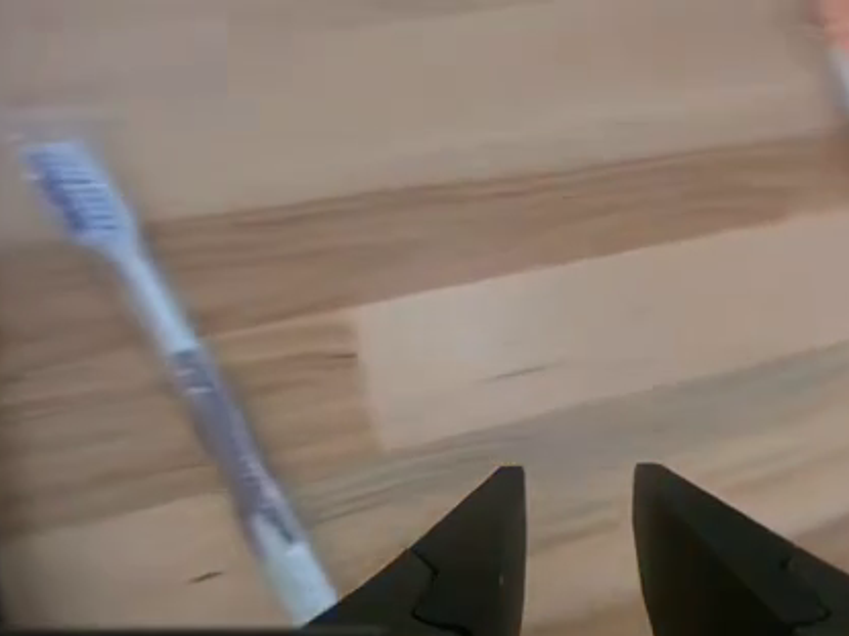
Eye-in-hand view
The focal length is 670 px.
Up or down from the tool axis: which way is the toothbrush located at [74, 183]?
Up
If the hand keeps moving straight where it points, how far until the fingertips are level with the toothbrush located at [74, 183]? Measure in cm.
9.9 centimeters
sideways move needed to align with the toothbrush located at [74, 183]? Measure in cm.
Left 14.0 centimeters
